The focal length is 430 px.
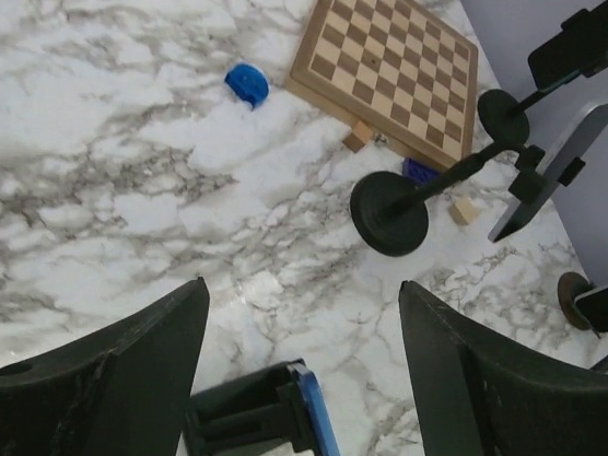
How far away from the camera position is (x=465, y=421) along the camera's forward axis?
0.08 meters

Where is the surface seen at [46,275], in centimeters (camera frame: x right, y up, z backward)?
(-21.2, -3.9, -35.7)

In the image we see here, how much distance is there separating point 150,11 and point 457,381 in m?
0.53

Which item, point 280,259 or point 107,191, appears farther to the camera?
point 280,259

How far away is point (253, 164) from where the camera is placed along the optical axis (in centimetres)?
48.0

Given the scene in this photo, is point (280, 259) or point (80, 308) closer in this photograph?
point (80, 308)

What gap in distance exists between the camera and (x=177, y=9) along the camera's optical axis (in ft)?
1.66

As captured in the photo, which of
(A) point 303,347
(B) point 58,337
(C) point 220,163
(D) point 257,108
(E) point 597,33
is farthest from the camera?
(E) point 597,33

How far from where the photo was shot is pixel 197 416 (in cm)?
35.0

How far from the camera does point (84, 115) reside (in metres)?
0.42

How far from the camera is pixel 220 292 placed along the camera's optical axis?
1.364 feet

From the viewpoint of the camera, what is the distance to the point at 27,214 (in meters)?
0.37

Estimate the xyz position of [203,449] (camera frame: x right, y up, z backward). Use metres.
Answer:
(-0.080, -0.178, -0.340)

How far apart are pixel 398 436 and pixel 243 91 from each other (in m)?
0.42

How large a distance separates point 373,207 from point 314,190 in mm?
75

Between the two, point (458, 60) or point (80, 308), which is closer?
point (80, 308)

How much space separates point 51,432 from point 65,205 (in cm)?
36.4

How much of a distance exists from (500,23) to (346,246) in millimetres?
585

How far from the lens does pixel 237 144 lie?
0.48m

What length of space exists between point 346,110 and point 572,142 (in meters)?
0.28

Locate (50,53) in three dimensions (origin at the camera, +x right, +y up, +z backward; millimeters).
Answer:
(-244, 169, -423)

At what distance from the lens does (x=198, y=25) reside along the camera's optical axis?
51.2 cm

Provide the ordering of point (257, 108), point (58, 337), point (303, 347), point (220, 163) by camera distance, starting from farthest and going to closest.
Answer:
point (257, 108) > point (220, 163) > point (303, 347) > point (58, 337)
